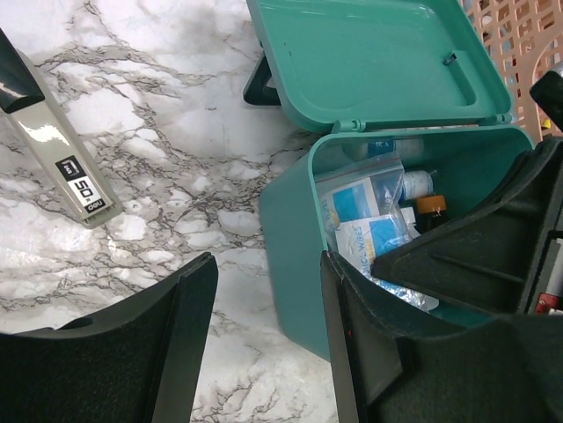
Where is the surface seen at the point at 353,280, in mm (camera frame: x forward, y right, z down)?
(106, 21, 20)

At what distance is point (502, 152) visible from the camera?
303 mm

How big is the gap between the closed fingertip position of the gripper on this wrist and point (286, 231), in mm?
110

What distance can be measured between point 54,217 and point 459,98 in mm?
357

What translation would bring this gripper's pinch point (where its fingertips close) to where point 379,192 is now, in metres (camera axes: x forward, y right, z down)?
(0.072, 0.068, -0.034)

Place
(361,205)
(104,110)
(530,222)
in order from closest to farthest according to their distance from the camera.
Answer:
(530,222)
(361,205)
(104,110)

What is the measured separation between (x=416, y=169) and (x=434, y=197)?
0.036 metres

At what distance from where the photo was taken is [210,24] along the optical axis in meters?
0.331

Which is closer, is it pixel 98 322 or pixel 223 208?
pixel 98 322

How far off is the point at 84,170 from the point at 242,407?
227 mm

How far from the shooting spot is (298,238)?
237mm

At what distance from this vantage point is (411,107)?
0.286 m

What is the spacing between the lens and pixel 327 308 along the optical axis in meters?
0.130

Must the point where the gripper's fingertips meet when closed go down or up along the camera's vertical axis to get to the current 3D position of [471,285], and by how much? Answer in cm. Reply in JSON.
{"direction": "down", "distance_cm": 2.1}

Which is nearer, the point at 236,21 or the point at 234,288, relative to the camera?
the point at 234,288

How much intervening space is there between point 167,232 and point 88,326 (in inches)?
8.98

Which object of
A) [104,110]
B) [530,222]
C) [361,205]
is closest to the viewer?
[530,222]

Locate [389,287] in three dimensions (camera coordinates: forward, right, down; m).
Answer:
(0.224, 0.068, 0.047)

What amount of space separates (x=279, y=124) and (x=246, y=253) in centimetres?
13.1

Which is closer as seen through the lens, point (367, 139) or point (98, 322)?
point (98, 322)

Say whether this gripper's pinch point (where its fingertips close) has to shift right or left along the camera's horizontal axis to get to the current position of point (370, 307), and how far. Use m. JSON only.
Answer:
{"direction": "right", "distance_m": 0.028}

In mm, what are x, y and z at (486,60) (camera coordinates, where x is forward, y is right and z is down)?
(311, 185, -142)

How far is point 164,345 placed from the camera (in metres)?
0.082

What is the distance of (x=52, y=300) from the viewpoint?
0.254m

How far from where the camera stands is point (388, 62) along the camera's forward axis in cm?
30.0

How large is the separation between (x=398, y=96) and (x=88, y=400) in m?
0.295

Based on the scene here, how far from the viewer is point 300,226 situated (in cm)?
23.1
